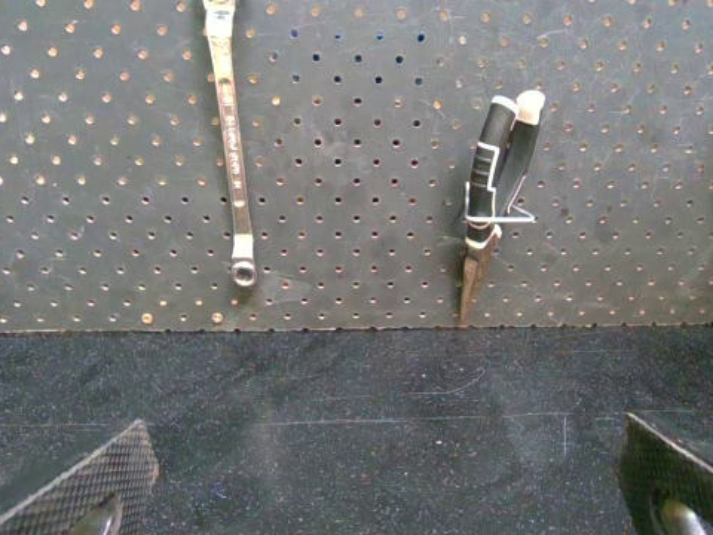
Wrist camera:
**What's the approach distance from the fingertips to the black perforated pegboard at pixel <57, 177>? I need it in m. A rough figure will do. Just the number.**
0.23

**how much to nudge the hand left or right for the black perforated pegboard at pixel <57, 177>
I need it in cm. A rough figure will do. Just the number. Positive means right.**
-22

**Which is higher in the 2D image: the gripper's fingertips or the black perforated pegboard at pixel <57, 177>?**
the black perforated pegboard at pixel <57, 177>

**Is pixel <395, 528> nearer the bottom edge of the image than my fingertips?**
yes

